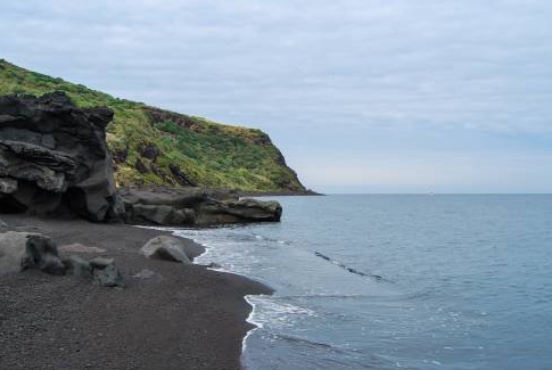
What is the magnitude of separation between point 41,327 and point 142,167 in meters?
68.7

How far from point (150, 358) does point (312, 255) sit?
21.0m

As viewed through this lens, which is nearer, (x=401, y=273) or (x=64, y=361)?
(x=64, y=361)

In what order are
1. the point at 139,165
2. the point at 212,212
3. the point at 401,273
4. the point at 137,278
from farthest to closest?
the point at 139,165
the point at 212,212
the point at 401,273
the point at 137,278

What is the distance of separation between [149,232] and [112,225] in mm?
2849

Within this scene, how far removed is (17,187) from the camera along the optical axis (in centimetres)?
2823

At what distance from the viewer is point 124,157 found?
73.1 m

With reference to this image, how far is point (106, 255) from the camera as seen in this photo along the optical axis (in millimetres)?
17524

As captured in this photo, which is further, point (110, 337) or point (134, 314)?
point (134, 314)

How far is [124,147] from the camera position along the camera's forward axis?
73.9 meters

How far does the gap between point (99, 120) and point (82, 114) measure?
1776 mm

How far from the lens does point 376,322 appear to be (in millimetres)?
14325

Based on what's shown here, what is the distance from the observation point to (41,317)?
9.90 meters

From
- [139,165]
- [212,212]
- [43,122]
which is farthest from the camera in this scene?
[139,165]

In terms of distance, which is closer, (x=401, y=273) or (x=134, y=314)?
(x=134, y=314)

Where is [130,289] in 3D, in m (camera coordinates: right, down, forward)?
(-3.78, 2.72, 13.66)

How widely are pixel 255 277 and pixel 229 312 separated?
21.6 ft

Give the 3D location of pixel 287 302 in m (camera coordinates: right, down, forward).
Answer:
(0.34, 3.60, 16.35)

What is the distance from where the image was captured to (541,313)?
16729mm

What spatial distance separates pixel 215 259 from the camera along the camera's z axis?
959 inches

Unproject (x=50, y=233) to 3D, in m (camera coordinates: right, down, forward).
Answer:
(-9.65, 2.10, 22.40)

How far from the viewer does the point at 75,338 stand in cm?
918

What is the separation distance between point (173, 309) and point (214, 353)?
9.61 ft
